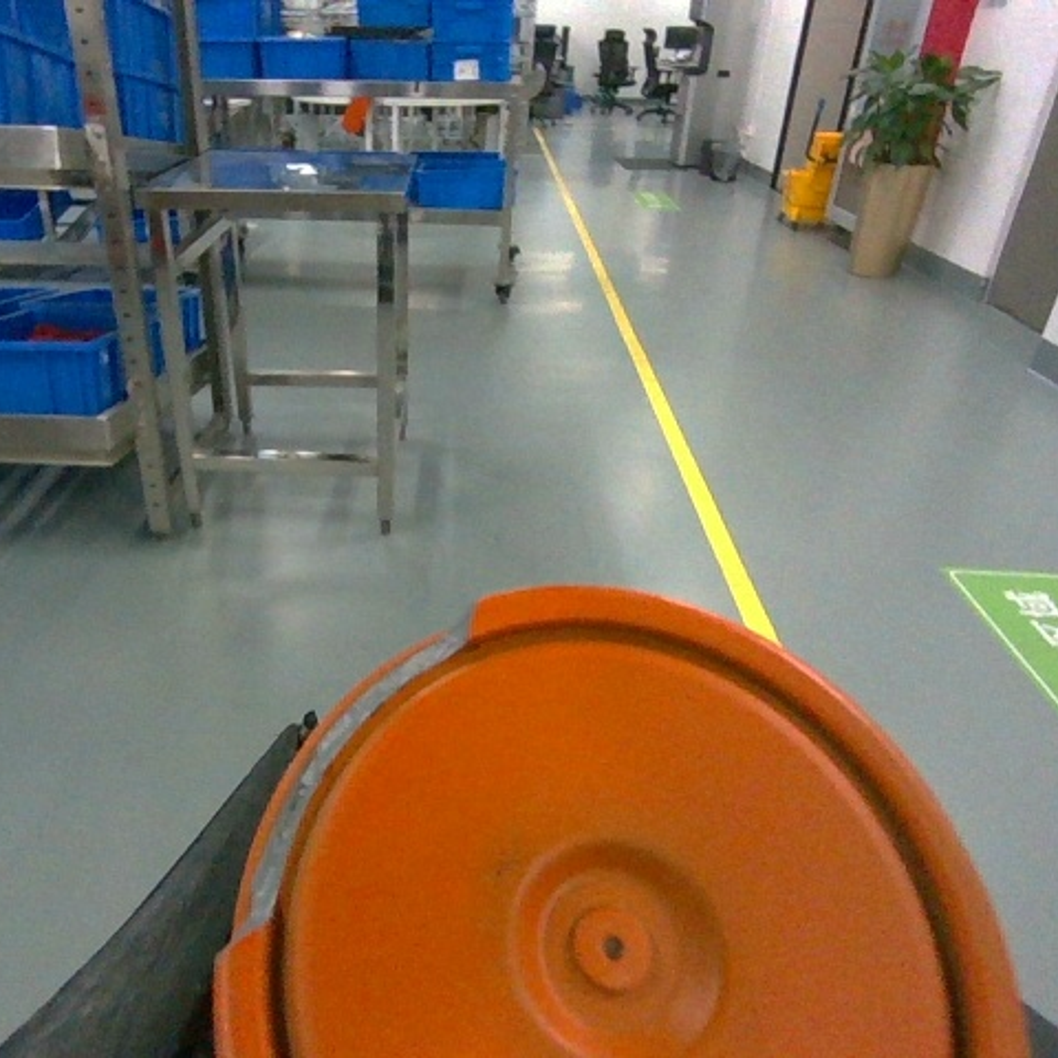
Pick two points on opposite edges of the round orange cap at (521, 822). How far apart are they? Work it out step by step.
Actual span ~ 5.5 cm
Edges: (261, 822), (948, 822)
Span in pixels = 948 - 261 = 687 px
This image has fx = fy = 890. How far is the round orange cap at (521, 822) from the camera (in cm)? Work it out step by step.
Distance from the camera = focal length * actual span / span in pixels = 890 * 5.5 / 687 = 7.1 cm
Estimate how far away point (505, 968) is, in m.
0.07
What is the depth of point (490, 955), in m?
0.07
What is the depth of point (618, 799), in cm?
7.5
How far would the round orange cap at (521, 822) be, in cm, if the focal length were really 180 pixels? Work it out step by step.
Distance from the camera = focal length * actual span / span in pixels = 180 * 5.5 / 687 = 1.4 cm
